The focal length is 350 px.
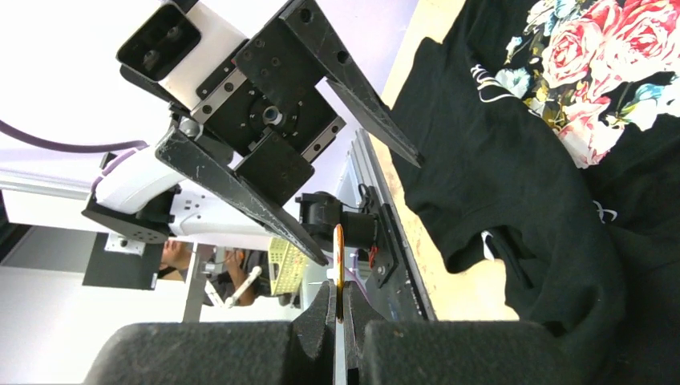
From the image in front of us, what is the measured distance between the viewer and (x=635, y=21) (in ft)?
0.83

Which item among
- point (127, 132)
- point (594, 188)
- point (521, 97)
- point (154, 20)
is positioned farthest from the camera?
point (127, 132)

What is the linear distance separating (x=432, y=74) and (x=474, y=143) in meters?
0.21

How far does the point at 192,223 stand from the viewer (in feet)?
1.73

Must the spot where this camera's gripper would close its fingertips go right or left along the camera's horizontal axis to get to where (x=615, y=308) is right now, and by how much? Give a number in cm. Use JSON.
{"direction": "right", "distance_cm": 13.4}

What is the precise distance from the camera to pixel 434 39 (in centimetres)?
55.0

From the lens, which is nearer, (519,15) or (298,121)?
(298,121)

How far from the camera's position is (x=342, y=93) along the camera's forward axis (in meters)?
0.23

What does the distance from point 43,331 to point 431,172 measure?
9.674 ft

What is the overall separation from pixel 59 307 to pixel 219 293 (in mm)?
1467

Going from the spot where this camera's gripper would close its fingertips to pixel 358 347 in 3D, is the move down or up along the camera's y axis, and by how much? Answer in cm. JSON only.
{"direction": "up", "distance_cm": 1.8}

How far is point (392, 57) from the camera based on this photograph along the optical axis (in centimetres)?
70.1

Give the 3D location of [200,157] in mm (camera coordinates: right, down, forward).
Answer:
(-90, -24, 214)

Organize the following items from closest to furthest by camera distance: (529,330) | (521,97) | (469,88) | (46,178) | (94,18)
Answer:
(529,330)
(521,97)
(469,88)
(94,18)
(46,178)

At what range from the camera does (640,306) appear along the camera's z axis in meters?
0.21

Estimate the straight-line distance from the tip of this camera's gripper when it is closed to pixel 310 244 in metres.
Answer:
0.07

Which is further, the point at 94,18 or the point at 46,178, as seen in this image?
the point at 46,178

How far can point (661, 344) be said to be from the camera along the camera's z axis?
20.1cm

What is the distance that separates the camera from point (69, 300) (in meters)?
2.45

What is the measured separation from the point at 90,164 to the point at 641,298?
97.3 cm

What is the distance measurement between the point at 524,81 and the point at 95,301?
9.987 ft

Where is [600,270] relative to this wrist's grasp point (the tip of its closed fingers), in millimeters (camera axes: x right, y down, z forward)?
(132, 1, 29)

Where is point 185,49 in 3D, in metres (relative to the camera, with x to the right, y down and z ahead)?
(-0.098, -0.090, 0.211)

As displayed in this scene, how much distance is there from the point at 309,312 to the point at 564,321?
16.4 centimetres

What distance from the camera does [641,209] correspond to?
0.22 meters

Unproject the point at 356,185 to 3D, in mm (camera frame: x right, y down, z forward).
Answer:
(23, -26, 782)

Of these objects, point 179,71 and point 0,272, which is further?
point 0,272
